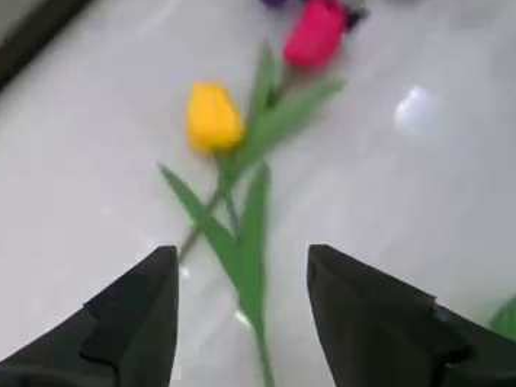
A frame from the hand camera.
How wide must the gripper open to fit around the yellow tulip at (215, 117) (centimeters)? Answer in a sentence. The estimated width of the yellow tulip at (215, 117) is 3.4 centimetres.
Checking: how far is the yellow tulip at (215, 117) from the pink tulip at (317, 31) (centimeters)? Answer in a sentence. The estimated distance from the pink tulip at (317, 31) to the yellow tulip at (215, 117) is 8.3 centimetres.
